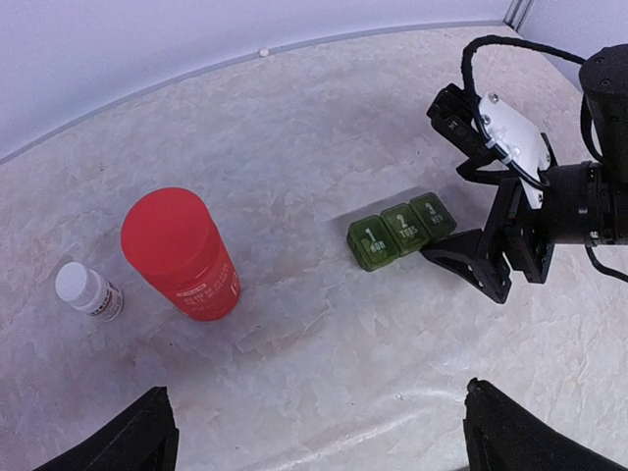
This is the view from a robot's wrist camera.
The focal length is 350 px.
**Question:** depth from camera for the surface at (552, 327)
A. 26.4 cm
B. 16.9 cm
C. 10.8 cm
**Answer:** A

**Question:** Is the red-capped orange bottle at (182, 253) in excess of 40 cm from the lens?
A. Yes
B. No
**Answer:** B

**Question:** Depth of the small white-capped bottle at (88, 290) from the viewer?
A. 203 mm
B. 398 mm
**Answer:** A

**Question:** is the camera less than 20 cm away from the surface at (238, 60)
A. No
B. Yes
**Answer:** A

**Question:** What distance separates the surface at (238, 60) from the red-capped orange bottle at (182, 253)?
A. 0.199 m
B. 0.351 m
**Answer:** B

